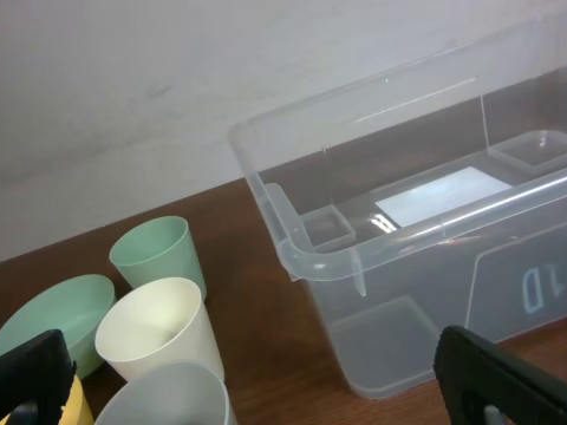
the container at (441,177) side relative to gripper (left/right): Right.
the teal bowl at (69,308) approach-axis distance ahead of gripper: 26 cm.
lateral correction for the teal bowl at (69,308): Left.
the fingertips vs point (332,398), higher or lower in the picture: Higher.
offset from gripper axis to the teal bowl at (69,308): Left 20 cm, down 20 cm.
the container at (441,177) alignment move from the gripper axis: Right 22 cm, down 9 cm.
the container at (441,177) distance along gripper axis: 35 cm.
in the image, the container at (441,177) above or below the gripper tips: Above.
